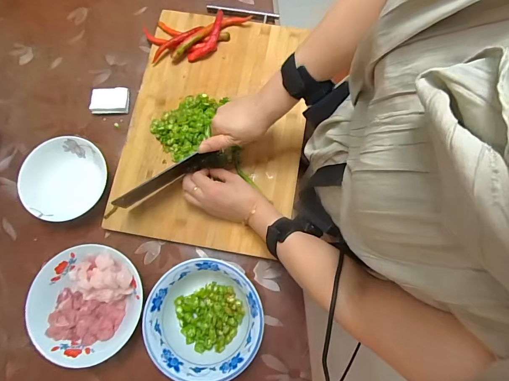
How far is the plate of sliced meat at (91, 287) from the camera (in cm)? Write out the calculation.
Endpoints: (84, 243), (84, 368)
True size ≈ 19.9 cm
Apparent size = 368 - 243 = 125 px
Focal length ≈ 320 px
Distance = focal length × true size / apparent size = 320 × 19.9 / 125 = 50.9 cm
